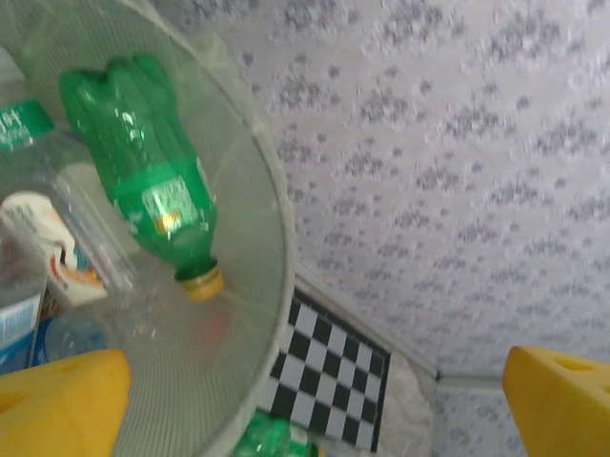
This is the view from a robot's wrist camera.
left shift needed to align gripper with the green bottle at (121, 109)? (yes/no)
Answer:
yes
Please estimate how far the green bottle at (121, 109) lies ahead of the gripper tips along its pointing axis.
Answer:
The green bottle at (121, 109) is 14.5 cm ahead.
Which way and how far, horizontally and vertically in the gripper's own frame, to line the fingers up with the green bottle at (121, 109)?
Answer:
The gripper should go 10.8 cm left and 4.3 cm up.
